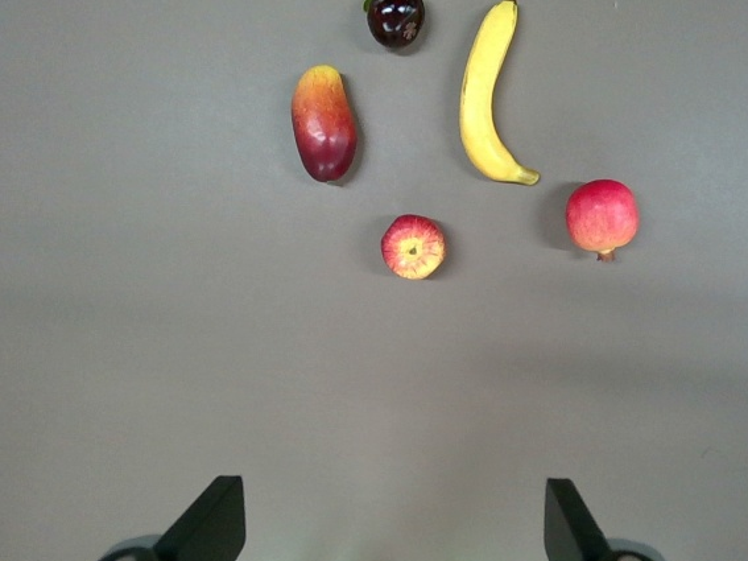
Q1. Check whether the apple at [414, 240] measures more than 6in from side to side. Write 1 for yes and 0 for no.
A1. 0

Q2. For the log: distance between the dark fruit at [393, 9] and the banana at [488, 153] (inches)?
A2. Around 6.8in

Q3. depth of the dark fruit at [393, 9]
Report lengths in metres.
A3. Around 0.516m

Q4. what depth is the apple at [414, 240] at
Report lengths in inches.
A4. Around 21.9in

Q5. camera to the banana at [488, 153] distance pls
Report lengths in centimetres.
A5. Around 55.6cm

